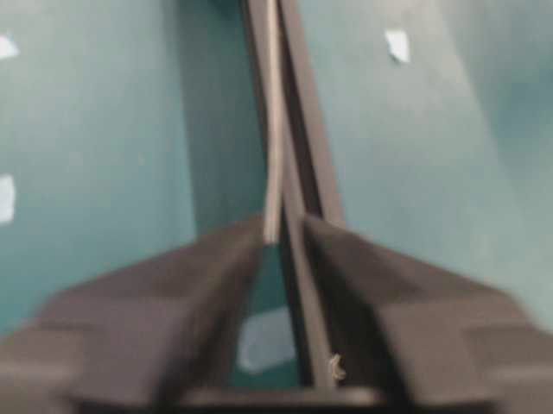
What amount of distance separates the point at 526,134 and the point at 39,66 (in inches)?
8.69

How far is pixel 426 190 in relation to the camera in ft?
0.771

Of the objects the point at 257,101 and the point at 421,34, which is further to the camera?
the point at 421,34

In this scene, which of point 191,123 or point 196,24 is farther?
point 196,24

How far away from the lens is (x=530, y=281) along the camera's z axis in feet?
0.732

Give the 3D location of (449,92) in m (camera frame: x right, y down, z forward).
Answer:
(0.087, -0.053, 0.260)

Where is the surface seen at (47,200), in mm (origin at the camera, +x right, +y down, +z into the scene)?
(-83, -1, 208)

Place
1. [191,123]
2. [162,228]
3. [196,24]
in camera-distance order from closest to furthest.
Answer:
[162,228] < [191,123] < [196,24]

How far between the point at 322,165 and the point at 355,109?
65 millimetres

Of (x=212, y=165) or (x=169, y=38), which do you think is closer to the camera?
(x=212, y=165)

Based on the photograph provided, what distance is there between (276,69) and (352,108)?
56mm

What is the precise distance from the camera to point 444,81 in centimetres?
26.3

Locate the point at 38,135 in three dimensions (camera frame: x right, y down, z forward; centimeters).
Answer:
(-9.1, -2.7, 21.9)

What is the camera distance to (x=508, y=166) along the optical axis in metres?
0.247

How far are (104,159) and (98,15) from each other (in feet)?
0.249

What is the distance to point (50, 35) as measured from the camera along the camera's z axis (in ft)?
0.789

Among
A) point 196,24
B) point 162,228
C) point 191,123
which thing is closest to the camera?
point 162,228

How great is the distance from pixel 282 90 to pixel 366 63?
0.074 meters

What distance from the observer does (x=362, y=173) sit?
0.767ft

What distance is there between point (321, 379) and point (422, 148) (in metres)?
0.148

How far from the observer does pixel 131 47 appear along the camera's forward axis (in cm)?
24.4

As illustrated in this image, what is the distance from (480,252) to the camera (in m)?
0.226

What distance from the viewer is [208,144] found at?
22.8 cm
